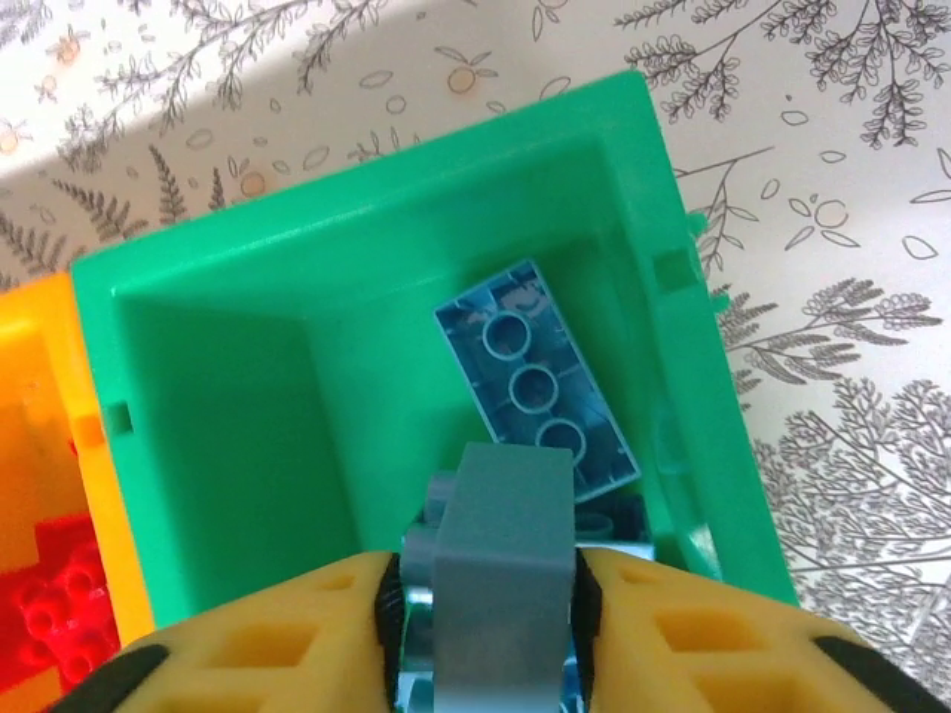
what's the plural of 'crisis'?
crises
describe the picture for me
A wrist-camera view of yellow and black gripper fingers over a green bin with blue toy bricks, next to an orange bin with red bricks, on a surface with a plant-pattern print.
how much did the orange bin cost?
can't tell from a photo
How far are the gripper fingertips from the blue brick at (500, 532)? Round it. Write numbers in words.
Two centimetres.
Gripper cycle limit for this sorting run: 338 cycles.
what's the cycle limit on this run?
The limit is 338 cycles.
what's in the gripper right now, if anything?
It looks to be holding a blurry grey-blue block between its yellow and black fingers.
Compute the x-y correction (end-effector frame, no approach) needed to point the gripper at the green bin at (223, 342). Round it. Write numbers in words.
Left: six centimetres, then up: one centimetre.
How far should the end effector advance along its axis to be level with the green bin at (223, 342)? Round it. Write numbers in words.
Six centimetres.
